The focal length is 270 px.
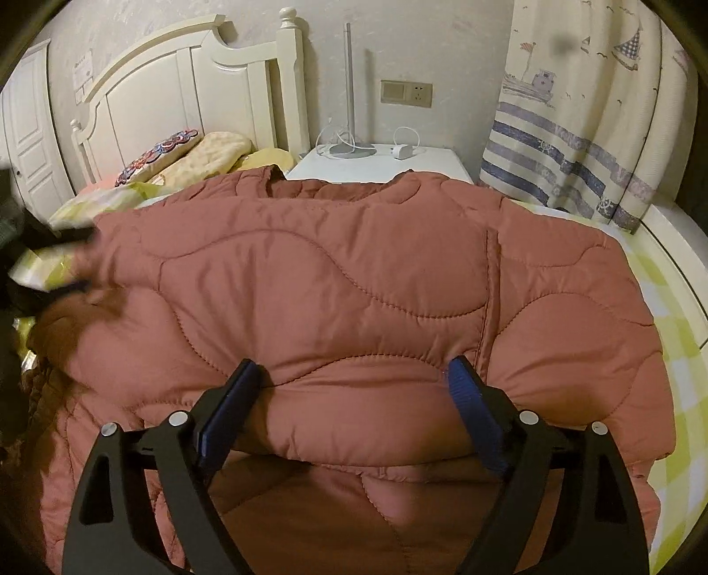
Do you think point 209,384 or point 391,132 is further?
point 391,132

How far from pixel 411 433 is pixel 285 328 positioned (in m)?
0.064

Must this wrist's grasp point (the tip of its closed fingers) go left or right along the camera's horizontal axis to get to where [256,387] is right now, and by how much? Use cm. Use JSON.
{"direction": "left", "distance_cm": 4.0}

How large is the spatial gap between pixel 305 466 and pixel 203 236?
133mm

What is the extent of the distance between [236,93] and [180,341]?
1.049 meters

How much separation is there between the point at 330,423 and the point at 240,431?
0.035 m

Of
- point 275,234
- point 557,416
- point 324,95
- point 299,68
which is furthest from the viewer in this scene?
point 324,95

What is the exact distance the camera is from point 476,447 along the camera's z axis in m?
0.071

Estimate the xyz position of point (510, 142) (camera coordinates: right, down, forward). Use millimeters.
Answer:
(403, -391, 545)

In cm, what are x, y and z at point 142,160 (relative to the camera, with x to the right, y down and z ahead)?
(-70.1, -43.5, 61.3)

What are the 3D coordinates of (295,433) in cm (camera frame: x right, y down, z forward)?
(-2.1, 5.0, 8.6)

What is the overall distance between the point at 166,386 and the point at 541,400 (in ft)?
0.513

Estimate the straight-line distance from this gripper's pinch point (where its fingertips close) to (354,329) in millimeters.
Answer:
31

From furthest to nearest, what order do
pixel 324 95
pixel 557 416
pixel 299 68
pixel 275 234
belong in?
pixel 324 95
pixel 299 68
pixel 275 234
pixel 557 416

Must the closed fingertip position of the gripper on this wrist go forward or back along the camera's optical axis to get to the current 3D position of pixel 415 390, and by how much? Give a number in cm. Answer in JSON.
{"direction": "back", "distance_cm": 3.2}

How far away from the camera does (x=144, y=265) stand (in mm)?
129

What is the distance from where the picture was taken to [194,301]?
11.5 centimetres

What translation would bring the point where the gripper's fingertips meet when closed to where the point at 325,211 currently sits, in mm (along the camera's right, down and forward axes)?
(-17, -81, 15)

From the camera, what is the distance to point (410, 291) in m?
0.116

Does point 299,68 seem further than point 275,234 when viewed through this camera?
Yes

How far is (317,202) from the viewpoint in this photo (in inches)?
6.10

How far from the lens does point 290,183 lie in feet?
0.903

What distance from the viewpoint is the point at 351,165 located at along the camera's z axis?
736 millimetres

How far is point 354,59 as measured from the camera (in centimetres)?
66.9

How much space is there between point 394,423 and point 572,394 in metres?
0.082

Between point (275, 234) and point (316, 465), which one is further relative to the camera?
point (275, 234)

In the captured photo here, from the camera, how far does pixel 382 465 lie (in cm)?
8.3
